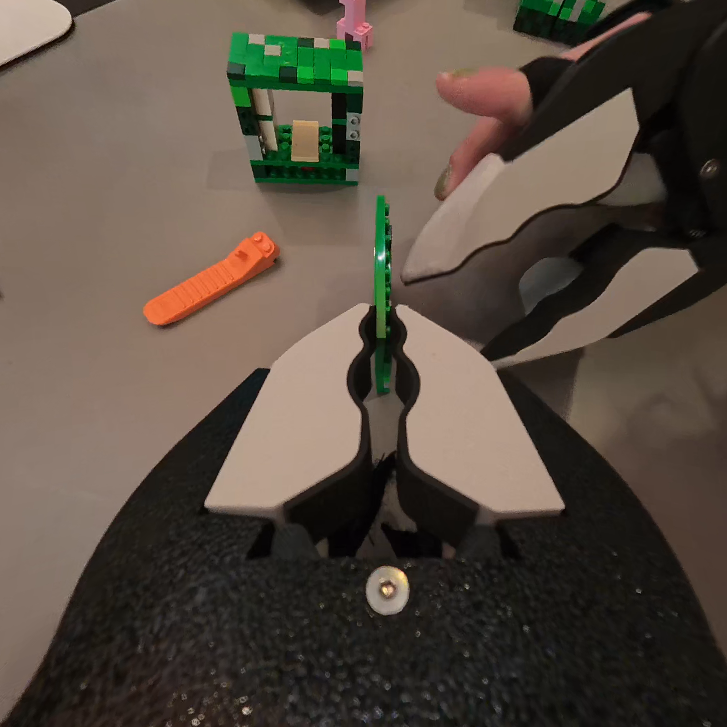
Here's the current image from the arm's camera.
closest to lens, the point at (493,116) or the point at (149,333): point at (493,116)
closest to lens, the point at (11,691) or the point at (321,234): point at (11,691)
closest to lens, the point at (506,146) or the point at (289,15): point at (506,146)
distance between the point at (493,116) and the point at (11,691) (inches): 10.3
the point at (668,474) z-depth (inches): 6.9
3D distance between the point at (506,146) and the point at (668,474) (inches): 6.8
